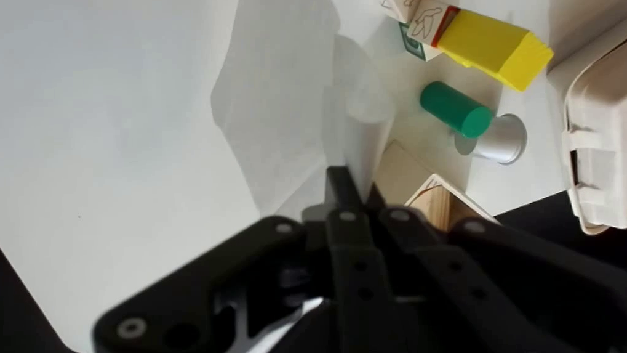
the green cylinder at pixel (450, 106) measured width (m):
0.03
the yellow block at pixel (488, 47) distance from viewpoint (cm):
28
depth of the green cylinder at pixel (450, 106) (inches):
15
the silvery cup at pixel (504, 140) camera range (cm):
41
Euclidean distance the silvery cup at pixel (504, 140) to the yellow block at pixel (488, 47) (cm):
16
